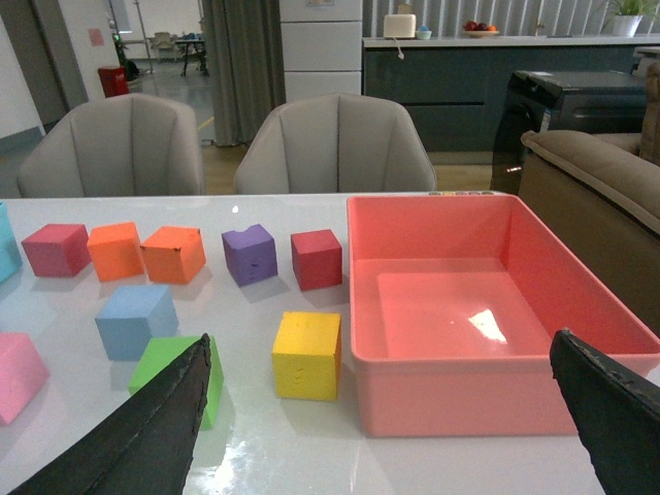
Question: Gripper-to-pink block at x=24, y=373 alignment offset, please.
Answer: 31.2 centimeters to the left / 23.6 centimeters down

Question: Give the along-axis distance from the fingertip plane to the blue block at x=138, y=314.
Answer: Around 26.5 centimeters

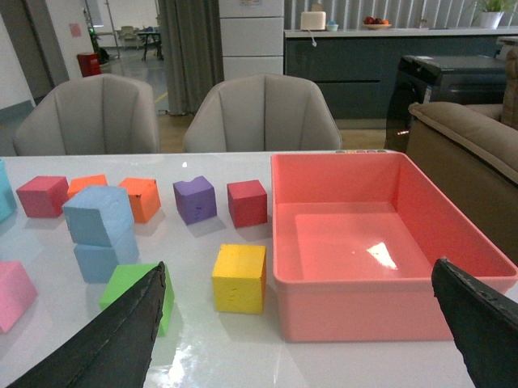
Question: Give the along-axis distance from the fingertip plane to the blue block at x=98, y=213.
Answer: Around 25.9 centimeters

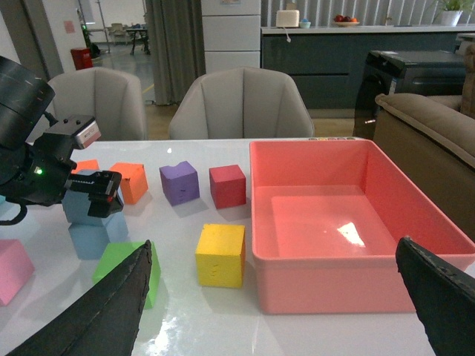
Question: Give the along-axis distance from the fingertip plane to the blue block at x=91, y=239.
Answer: Around 25.8 centimeters

